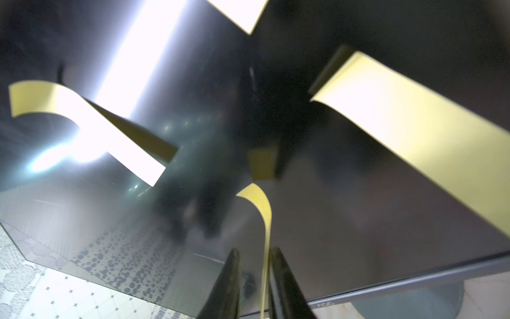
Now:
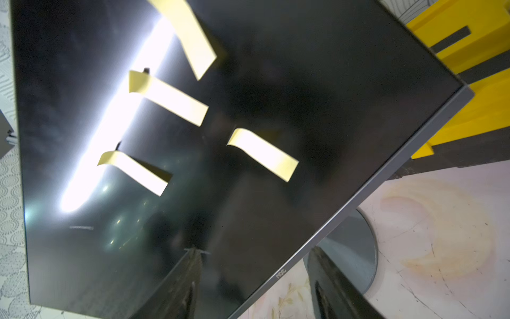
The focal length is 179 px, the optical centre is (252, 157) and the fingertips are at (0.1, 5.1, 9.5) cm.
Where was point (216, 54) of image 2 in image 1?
out of view
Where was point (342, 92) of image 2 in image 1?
out of view
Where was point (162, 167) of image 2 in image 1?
[157, 131]
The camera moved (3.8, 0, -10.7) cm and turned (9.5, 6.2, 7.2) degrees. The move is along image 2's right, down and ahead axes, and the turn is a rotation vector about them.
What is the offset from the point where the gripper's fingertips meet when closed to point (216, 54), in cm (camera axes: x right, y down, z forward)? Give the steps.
In image 1: out of view, so can't triangulate
Depth: about 14.9 cm
Right of the camera: about -3.1 cm
Down from the camera: about -8.0 cm
Offset = (right, down, depth) - fingertips = (-3.1, -8.0, 14.9) - (0.1, 5.1, 9.5) = (-3.2, -13.1, 5.4) cm
If I closed now, would that point be between the fingertips? no
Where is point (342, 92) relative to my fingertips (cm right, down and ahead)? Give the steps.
In image 1: out of view, so can't triangulate
Depth: about 16.4 cm
Right of the camera: about 8.3 cm
Down from the camera: about -5.6 cm
Offset = (right, down, depth) - fingertips = (8.3, -5.6, 16.4) - (0.1, 5.1, 9.5) = (8.2, -10.7, 6.9) cm
If I closed now, would that point be between the fingertips? no
